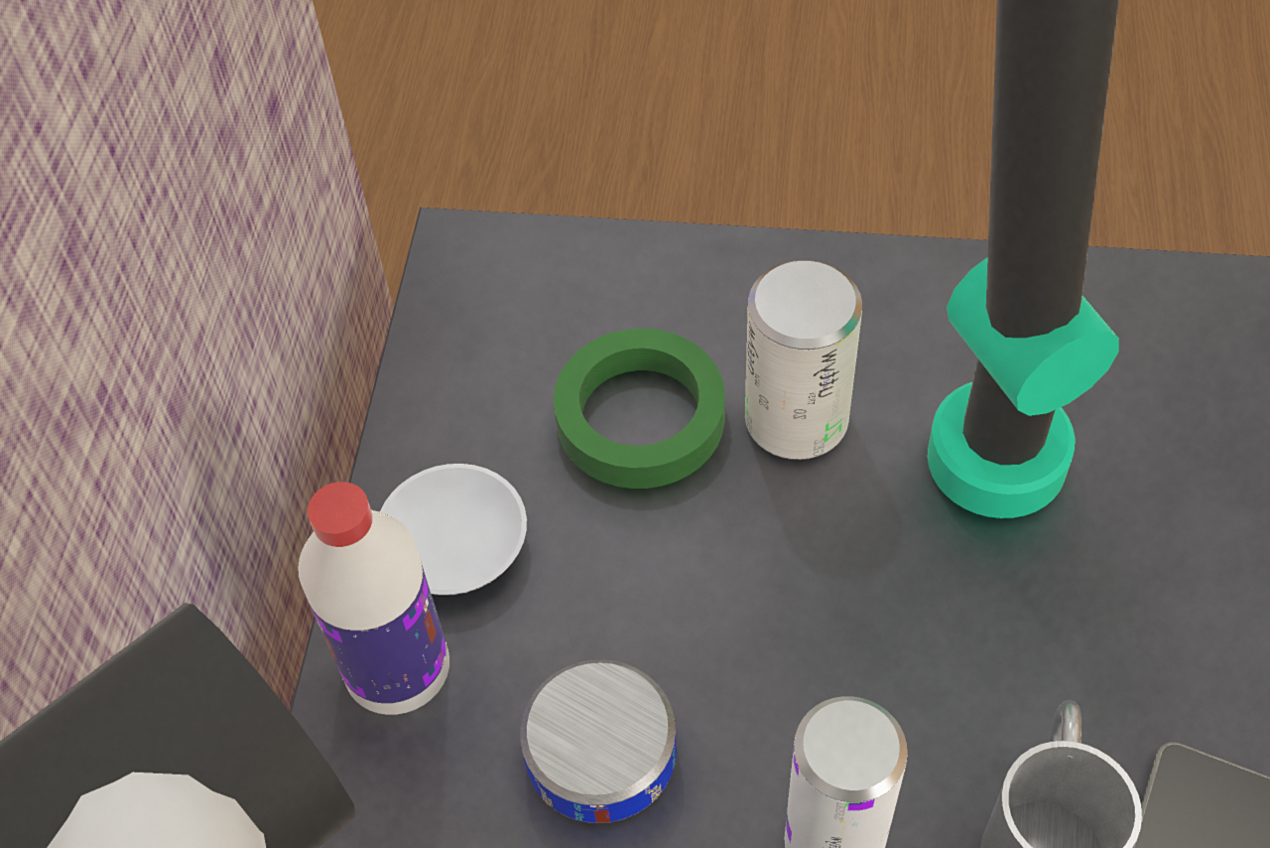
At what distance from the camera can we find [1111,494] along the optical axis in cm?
96.6

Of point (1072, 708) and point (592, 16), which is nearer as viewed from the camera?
point (1072, 708)

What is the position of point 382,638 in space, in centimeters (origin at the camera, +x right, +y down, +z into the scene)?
(-13.3, 11.3, 82.8)

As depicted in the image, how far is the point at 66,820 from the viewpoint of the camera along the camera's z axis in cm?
44.1

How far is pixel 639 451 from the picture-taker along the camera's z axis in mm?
970

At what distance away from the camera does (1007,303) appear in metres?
0.820

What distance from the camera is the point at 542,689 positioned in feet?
2.851

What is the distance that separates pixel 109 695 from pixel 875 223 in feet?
5.792

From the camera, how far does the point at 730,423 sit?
1008 mm

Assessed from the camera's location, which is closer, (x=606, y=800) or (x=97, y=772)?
(x=97, y=772)

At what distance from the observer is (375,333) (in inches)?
47.20

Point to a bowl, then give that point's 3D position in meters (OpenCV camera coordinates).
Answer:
(460, 524), at (-0.107, 0.062, 0.968)

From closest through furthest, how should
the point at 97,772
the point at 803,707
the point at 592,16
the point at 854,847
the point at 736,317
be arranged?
the point at 97,772 → the point at 854,847 → the point at 803,707 → the point at 736,317 → the point at 592,16

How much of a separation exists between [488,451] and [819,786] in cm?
36.0

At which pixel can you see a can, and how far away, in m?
(598, 741), 0.850 m

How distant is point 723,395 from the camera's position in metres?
0.991

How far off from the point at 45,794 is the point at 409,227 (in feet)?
5.773

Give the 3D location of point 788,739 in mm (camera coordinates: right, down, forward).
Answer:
(86, 177, 883)

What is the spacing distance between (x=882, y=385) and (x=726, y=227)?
0.170 m
